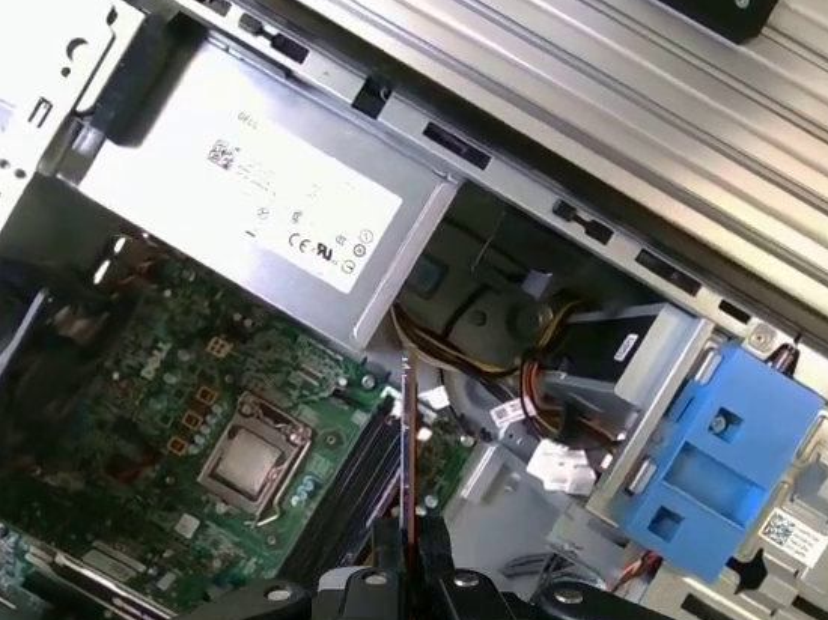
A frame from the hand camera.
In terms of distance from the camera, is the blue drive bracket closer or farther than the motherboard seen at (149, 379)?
closer
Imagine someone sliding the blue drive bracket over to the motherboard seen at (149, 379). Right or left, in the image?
left
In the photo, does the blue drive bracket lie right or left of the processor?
right
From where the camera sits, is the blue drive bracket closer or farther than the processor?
closer
